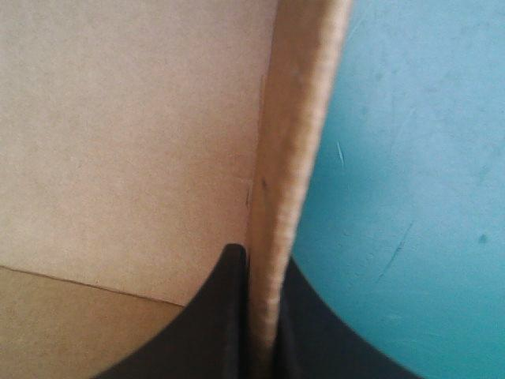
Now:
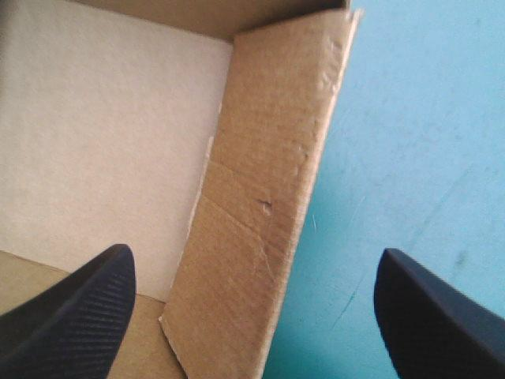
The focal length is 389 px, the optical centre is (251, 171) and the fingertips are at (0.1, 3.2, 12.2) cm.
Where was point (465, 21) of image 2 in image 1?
out of view
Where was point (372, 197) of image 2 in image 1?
[425, 109]
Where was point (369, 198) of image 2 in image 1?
[420, 111]
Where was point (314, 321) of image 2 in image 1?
[347, 281]
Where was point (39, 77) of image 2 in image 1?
out of view
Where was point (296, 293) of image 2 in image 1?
[319, 247]
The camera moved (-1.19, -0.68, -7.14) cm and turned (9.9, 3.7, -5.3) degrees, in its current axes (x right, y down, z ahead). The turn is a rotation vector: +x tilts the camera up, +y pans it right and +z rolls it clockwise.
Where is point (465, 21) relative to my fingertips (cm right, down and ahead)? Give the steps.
In image 1: out of view, so can't triangulate
Depth by eye ≈ 23.2 cm
Right of the camera ≈ 12.6 cm
Down from the camera ≈ -8.8 cm
Offset = (right, down, depth) - fingertips = (12.6, -8.8, 23.2) - (0.1, 3.2, 12.2) = (12.5, -12.0, 11.0) cm
If I closed now, would that point be between the fingertips? no
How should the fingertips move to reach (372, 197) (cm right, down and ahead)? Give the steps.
In image 1: (425, 109)
Lens distortion: small
Corrected for the turn = (425, 109) rotated by (-9.9, -3.7, 5.3) degrees = (396, 192)
Shift in x = 396 - 372 = 24 px
Pixels from centre = 396 - 251 = 145 px
Depth = (focal length * move right - pixels from centre * move ahead) / shift = (389 * (-1.19) - 145 * (-7.14)) / 24 = (-462.91 - (-1035.3)) / 24 = 572.39 / 24 = 23.8 cm
Right of the camera = (x - centre x) * depth / focal length = (372 - 251) * 23.8 / 389 = 7.4 cm
Down from the camera = (y - centre y) * depth / focal length = (197 - 171) * 23.8 / 389 = 1.6 cm
Offset = (right, down, depth) - fingertips = (7.4, 1.6, 23.8) - (0.1, 3.2, 12.2) = (7.3, -1.6, 11.6) cm
If I closed now, would that point be between the fingertips? no
